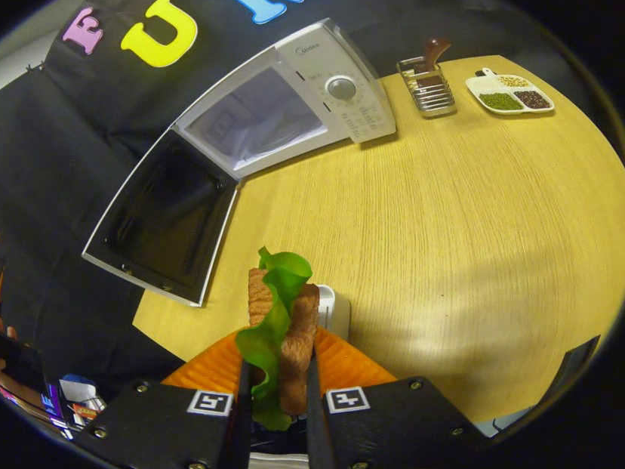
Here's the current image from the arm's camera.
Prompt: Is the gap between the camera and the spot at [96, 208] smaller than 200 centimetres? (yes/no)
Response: Yes

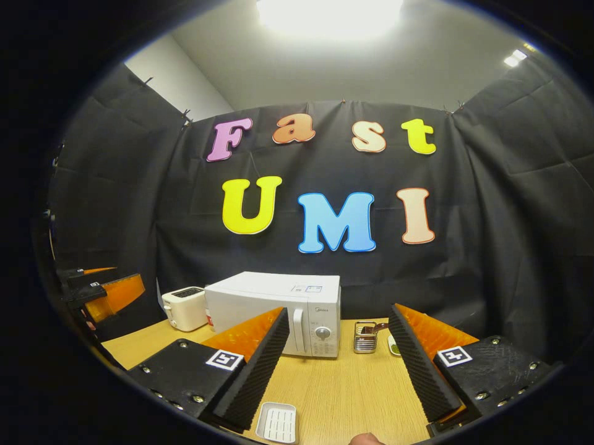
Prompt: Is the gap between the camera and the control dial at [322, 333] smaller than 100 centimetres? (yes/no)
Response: Yes

